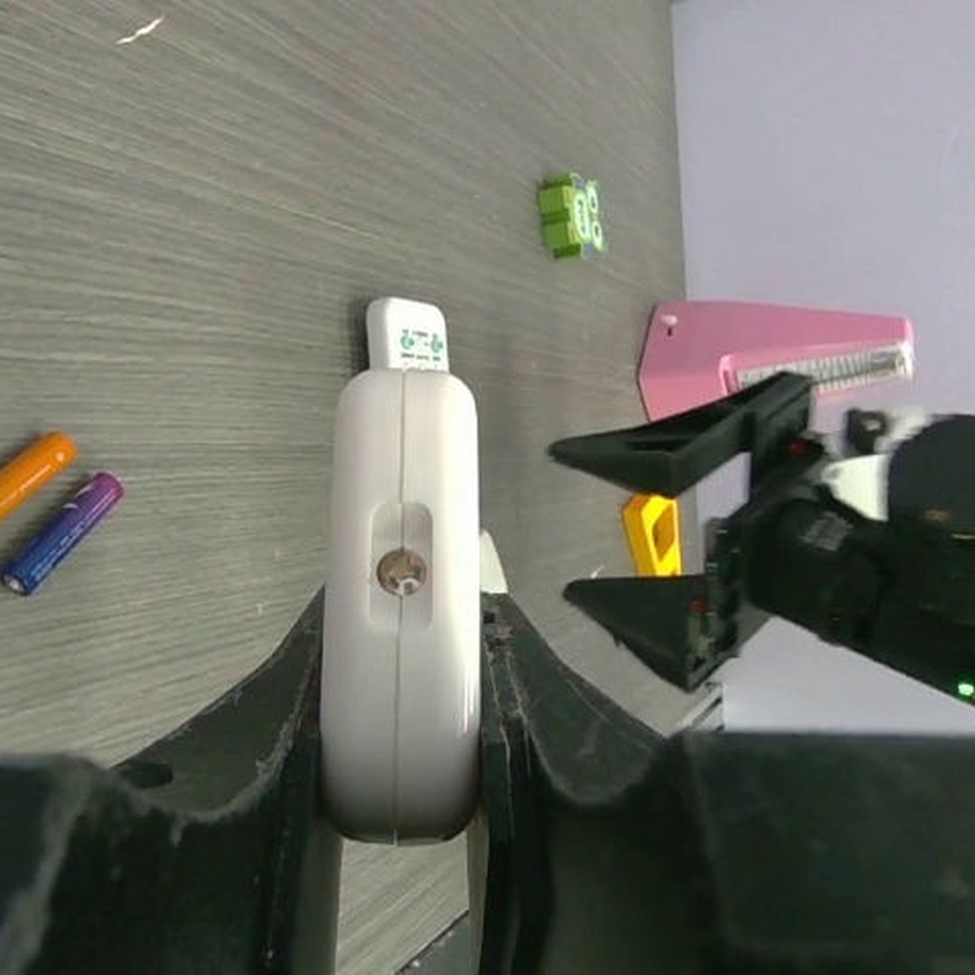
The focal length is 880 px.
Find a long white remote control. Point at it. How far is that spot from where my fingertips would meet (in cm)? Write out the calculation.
Where the fingertips would meet: pixel (416, 598), depth ~ 14.9 cm
Long white remote control: pixel (403, 529), depth ~ 9.9 cm
Ahead = object depth - fingertip depth = 9.9 - 14.9 = -5.0 cm
Right of the fingertips ~ 0.0 cm
Down from the fingertips ~ -1.4 cm
Straight-line distance = sqrt(ahead**2 + right**2 + down**2) = sqrt((-5.0)**2 + 0.0**2 + (-1.4)**2) = 5.2 cm
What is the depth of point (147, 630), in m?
0.282
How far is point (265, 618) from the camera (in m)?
0.329
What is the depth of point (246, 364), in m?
0.327
